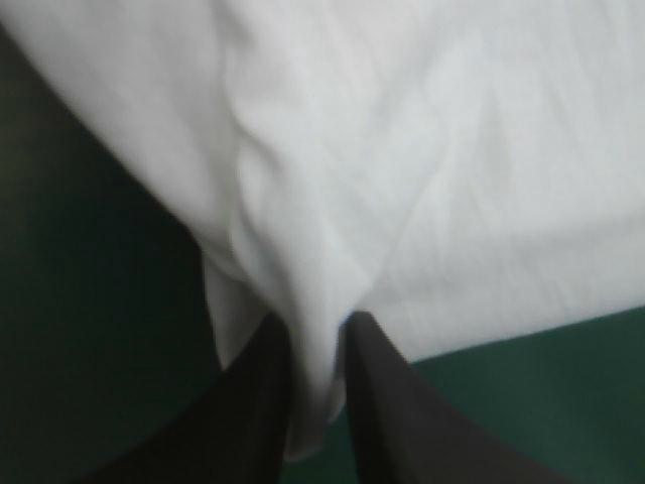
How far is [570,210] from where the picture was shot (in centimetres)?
12.7

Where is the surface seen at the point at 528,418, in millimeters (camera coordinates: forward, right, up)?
(162, 68, -65)

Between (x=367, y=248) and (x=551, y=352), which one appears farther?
(x=551, y=352)

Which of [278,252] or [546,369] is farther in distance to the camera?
[546,369]

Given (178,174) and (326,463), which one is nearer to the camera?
(178,174)

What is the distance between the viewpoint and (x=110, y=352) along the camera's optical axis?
4.90 inches

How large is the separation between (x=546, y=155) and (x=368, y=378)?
0.237 feet

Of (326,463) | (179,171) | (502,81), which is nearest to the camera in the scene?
(179,171)

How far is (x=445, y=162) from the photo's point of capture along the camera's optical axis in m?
0.115

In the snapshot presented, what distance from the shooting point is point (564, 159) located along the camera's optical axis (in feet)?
0.404

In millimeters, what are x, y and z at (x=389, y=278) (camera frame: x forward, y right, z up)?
(120, 17, -15)

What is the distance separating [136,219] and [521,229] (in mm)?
92

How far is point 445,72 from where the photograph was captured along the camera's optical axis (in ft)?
0.349

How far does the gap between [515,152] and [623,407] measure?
0.360ft

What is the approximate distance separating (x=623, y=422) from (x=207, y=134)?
0.174 m

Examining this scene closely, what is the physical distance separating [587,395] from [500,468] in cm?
12.5

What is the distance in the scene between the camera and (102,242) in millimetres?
114

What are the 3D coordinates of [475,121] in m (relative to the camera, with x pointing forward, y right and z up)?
(0.115, 0.036, 0.022)

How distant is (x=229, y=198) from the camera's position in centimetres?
9.0

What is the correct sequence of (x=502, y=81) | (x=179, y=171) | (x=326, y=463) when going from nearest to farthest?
(x=179, y=171)
(x=502, y=81)
(x=326, y=463)

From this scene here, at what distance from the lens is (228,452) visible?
0.065 m

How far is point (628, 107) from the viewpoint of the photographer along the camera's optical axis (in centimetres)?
12.2
